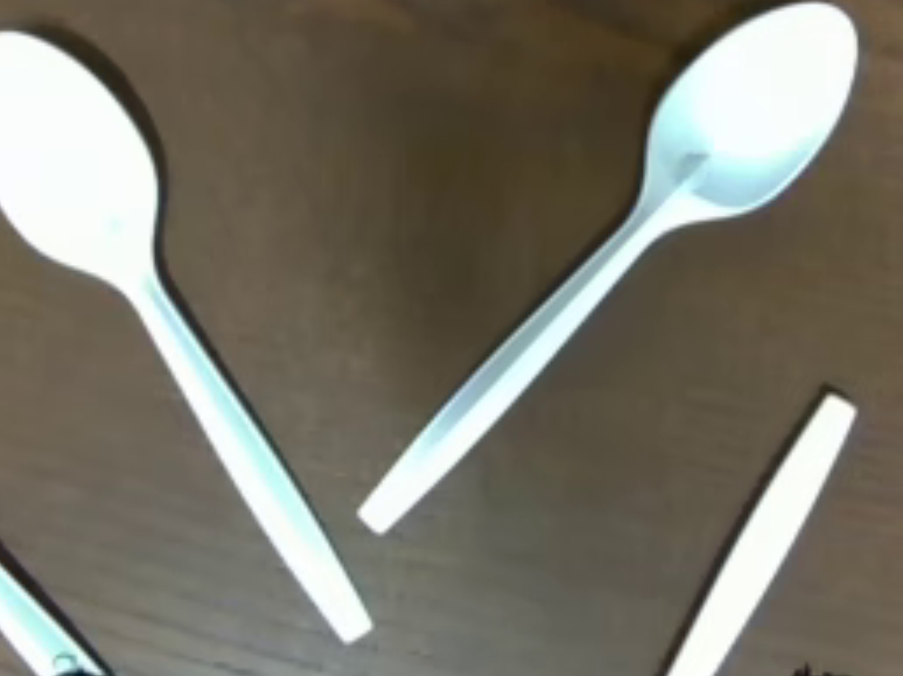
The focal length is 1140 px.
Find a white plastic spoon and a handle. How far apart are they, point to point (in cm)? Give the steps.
White plastic spoon: pixel (64, 159), depth: about 27.4 cm
Handle: pixel (236, 436), depth: about 27.7 cm
Difference across the image: about 7.9 cm
Depth difference = 27.7 - 27.4 = 0.3 cm
Straight-line distance = sqrt(difference across the image^2 + depth difference^2) = sqrt(7.9^2 + 0.3^2) = 7.9 cm
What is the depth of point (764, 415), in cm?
28.1
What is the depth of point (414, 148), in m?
0.287
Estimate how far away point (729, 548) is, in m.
0.277
